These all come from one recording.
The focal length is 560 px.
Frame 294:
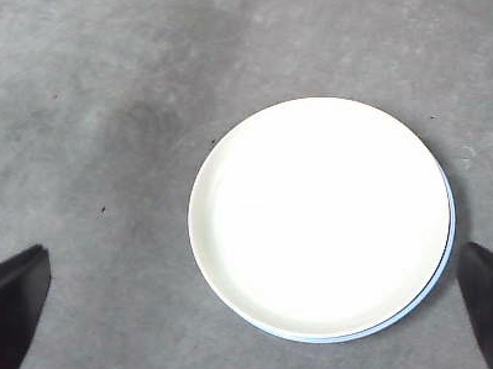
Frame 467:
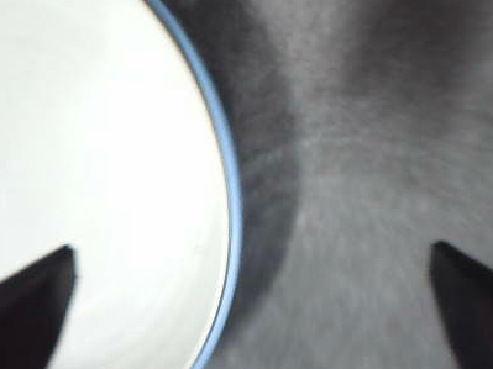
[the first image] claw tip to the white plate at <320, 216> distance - 345 millimeters
